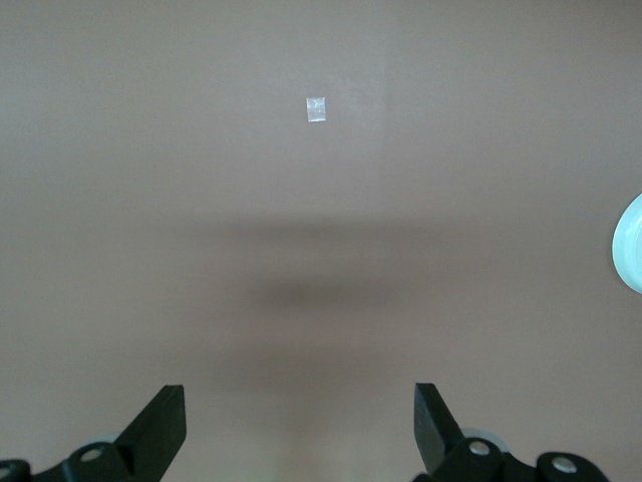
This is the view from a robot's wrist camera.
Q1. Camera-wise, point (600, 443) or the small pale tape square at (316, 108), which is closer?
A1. the small pale tape square at (316, 108)

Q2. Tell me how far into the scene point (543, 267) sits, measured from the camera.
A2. 56.3 cm

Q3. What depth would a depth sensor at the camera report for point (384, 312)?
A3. 58.0 cm

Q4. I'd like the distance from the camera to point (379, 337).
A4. 59.0 cm

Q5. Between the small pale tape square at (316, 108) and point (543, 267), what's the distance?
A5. 39.5 cm

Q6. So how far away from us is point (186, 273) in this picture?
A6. 57.0 cm

